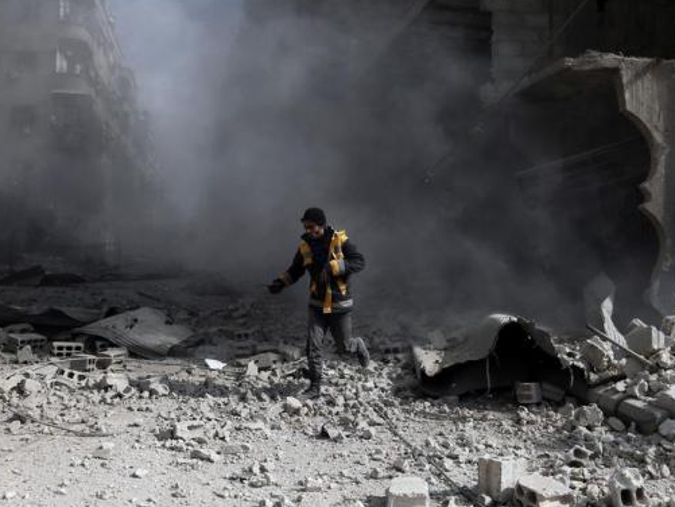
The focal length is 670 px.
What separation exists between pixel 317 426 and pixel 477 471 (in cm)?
135

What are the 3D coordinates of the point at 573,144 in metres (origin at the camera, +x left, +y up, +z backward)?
(-3.41, 1.57, -9.82)

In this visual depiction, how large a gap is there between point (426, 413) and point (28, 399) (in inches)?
121

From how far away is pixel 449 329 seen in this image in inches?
310

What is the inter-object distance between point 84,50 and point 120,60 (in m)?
11.8

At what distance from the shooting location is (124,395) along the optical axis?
5378 millimetres

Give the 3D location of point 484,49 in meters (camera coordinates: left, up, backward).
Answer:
(-2.26, 3.14, -10.40)

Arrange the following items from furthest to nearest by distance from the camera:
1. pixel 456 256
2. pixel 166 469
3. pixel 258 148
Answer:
1. pixel 258 148
2. pixel 456 256
3. pixel 166 469

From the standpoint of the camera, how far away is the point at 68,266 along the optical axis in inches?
607

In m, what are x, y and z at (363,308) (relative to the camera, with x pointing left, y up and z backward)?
(-0.36, -0.77, -9.53)

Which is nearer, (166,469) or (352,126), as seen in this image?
(166,469)

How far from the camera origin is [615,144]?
29.2 feet

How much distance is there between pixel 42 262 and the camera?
53.8 ft

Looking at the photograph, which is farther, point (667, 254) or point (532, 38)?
point (532, 38)

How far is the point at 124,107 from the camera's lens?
137ft

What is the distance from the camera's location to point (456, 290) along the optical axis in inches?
391

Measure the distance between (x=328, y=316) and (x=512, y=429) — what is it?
5.84 feet

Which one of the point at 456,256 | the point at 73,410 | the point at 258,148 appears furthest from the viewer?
the point at 258,148

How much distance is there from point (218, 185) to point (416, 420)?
17.8 meters

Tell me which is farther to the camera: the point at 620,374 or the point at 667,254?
the point at 667,254

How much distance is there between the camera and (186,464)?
4079 mm

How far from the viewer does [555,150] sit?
9947 mm

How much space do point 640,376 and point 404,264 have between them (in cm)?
597
